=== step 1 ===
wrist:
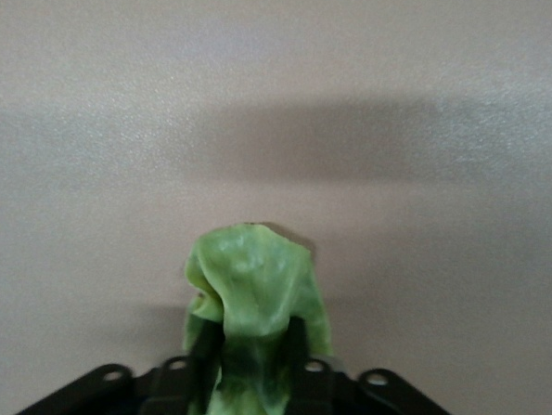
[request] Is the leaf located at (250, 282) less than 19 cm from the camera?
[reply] yes
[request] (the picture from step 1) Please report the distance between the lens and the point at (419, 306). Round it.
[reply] The distance from the camera to the point at (419, 306) is 15 cm.
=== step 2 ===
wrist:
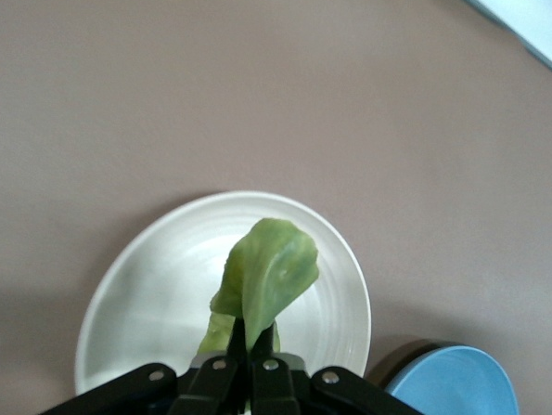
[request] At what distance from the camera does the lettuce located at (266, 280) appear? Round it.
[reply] Looking through the camera, the lettuce located at (266, 280) is about 13 cm away.
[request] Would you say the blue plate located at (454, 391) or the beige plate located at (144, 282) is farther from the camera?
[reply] Looking at the blue plate located at (454, 391) and the beige plate located at (144, 282), the one further back is the blue plate.
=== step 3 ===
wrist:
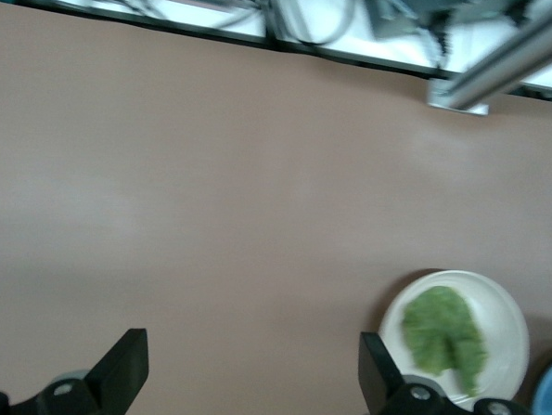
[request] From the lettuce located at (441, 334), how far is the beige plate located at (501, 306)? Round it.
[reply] The segment joining the lettuce located at (441, 334) and the beige plate located at (501, 306) has a length of 9 cm.
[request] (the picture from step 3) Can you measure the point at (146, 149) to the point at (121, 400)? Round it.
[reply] The distance from the point at (146, 149) to the point at (121, 400) is 38 cm.
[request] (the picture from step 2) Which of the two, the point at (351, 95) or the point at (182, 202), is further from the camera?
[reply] Between the point at (351, 95) and the point at (182, 202), the object deeper in the scene is the point at (351, 95).
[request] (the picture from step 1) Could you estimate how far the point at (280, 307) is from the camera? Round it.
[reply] The distance between the lens and the point at (280, 307) is 13 cm.
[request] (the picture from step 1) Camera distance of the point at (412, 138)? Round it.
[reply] The camera sees the point at (412, 138) at a depth of 14 cm.
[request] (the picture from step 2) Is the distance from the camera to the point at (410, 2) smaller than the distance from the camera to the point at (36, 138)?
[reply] no
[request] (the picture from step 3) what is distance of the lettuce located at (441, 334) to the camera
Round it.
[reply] The range from the camera to the lettuce located at (441, 334) is 46 cm.
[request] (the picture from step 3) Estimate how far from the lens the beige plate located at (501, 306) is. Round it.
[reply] The camera sees the beige plate located at (501, 306) at a depth of 47 cm.
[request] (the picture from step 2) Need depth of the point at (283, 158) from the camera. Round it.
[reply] Seen from the camera, the point at (283, 158) lies at a depth of 27 cm.
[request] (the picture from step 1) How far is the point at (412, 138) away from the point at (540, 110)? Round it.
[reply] The distance of the point at (412, 138) from the point at (540, 110) is about 5 cm.
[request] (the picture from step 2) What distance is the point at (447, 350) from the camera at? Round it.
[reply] The distance between the lens and the point at (447, 350) is 30 cm.
